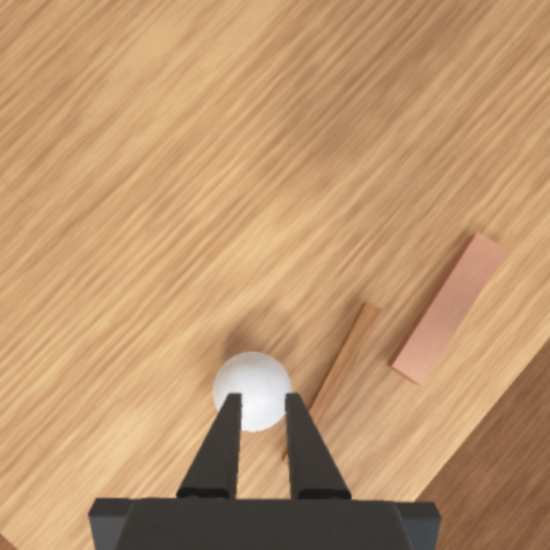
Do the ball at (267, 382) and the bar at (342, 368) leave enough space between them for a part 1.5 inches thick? No.
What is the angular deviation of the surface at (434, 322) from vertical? 90 degrees.
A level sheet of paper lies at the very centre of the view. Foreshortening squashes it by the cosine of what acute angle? 11 degrees.
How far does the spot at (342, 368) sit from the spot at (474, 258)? 5.4 inches.
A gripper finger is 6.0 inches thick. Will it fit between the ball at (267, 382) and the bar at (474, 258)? No.
